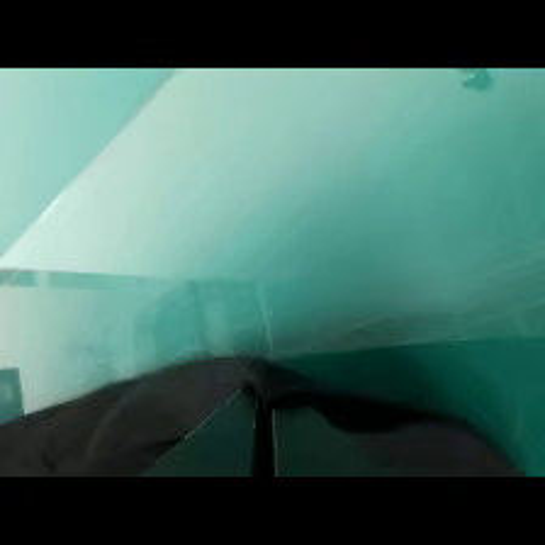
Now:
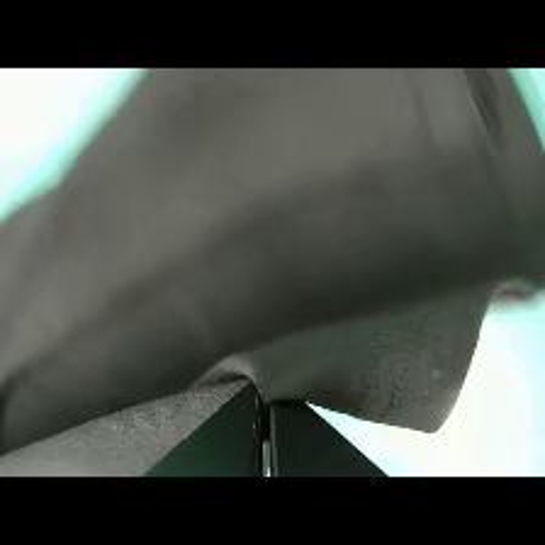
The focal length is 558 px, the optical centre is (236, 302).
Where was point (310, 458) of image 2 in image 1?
on the gripper
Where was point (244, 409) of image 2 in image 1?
on the gripper
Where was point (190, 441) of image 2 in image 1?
on the gripper
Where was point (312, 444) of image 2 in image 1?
on the gripper
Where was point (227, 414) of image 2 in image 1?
on the gripper
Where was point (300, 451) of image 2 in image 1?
on the gripper
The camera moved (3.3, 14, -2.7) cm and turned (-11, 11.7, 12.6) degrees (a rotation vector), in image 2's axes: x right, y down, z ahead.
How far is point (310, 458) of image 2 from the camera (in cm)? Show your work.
Same point in image 1: it moves with the camera, so can't triangulate
Depth by eye ~ 11.1 cm
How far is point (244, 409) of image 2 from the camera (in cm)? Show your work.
Same point in image 1: it moves with the camera, so can't triangulate
Depth by eye ~ 13.7 cm
